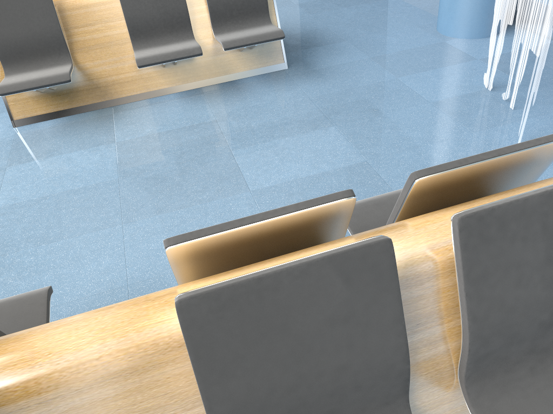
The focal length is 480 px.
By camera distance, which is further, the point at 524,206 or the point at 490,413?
the point at 490,413

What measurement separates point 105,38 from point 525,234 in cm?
353

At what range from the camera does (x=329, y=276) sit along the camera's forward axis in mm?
1043

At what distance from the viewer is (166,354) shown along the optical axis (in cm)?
107

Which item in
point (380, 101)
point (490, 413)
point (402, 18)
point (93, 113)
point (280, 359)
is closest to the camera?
point (280, 359)

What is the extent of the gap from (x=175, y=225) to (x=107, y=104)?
1.78 m

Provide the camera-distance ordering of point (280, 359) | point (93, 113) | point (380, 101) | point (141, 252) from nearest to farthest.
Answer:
point (280, 359)
point (141, 252)
point (380, 101)
point (93, 113)

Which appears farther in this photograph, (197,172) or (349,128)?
(349,128)

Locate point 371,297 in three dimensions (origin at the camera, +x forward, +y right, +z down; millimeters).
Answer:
(1081, 215, 205)

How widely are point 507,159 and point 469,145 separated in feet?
5.74

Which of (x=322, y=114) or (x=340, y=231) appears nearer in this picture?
(x=340, y=231)

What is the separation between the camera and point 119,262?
241 centimetres

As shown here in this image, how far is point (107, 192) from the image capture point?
9.57 ft

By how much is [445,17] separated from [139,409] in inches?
171

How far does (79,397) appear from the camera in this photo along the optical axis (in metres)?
1.04

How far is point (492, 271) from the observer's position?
115cm

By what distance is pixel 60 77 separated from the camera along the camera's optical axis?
134 inches

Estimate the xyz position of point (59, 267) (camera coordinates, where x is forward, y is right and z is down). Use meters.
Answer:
(2.43, -1.10, 0.30)

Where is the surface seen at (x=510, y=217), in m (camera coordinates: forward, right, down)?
(1.12, 0.55, 0.02)

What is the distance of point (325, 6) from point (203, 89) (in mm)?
2347

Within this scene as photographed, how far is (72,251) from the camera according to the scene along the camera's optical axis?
98.8 inches

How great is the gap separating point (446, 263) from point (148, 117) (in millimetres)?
2975

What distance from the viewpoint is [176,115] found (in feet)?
12.0
